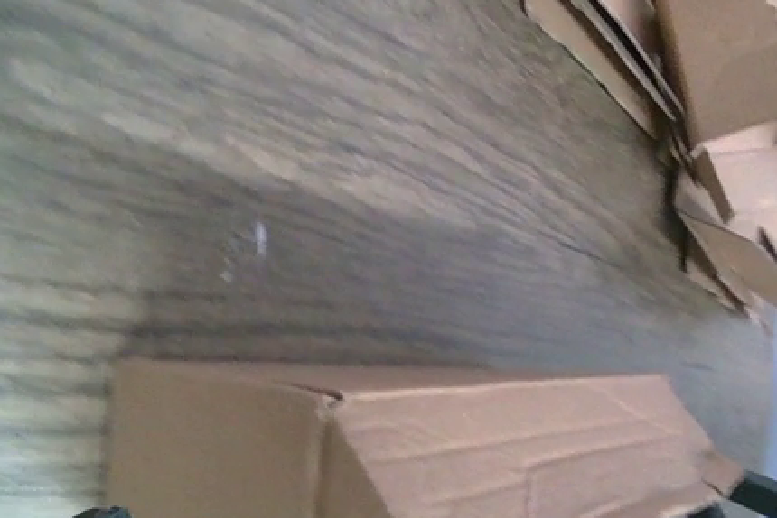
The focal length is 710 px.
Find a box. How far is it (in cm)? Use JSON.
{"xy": [349, 502], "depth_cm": 14.1}
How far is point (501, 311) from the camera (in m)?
0.346
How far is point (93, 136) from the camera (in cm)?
19.4
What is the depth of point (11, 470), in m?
0.181
